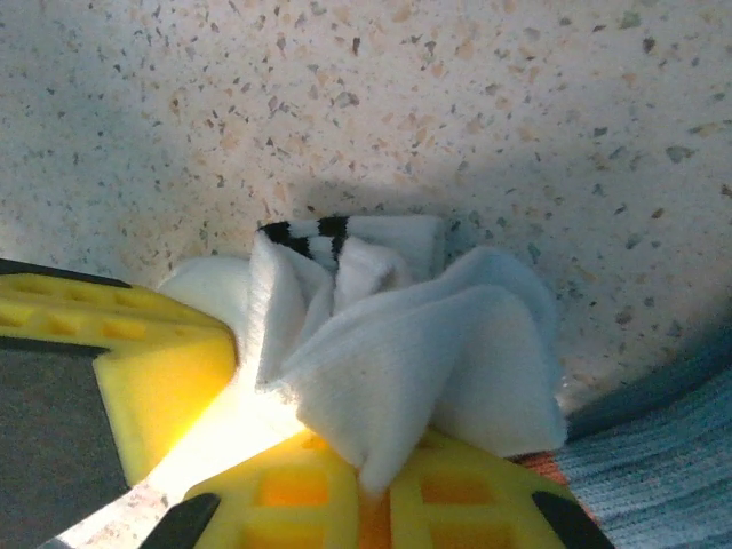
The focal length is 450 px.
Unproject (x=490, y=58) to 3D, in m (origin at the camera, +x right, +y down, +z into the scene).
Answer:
(0.026, -0.046, 0.094)

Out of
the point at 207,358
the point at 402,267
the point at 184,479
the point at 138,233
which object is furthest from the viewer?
the point at 184,479

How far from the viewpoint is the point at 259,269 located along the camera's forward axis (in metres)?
0.102

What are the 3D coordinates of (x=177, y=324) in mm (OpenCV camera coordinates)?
(-50, 12, 117)

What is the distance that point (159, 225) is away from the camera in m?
0.140

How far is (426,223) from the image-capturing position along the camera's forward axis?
101 mm

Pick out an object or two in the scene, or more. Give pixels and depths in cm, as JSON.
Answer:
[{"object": "white sock", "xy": [423, 344], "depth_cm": 7.6}]

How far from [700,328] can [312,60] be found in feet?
0.345

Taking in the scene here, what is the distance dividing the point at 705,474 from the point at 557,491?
48 mm

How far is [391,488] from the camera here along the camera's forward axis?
6.5 cm

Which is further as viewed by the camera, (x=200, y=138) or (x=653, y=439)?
(x=200, y=138)

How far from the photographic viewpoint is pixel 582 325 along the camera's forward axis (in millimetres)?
100

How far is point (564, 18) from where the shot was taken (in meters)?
0.087

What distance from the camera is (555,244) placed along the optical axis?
9.8 cm

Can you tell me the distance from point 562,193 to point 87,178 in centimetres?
14.5

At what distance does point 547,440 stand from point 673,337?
0.118 ft

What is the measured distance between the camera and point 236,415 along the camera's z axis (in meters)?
0.141

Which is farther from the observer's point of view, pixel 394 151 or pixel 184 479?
pixel 184 479
